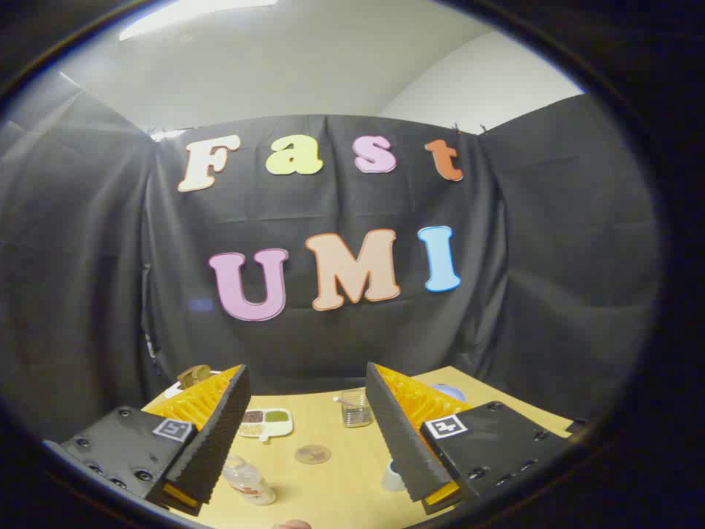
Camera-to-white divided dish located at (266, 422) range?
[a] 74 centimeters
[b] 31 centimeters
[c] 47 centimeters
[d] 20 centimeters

c

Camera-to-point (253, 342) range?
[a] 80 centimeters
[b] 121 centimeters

a

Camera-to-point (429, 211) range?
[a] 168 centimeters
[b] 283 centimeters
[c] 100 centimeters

c

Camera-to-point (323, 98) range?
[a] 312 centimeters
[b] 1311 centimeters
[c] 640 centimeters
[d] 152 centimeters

d

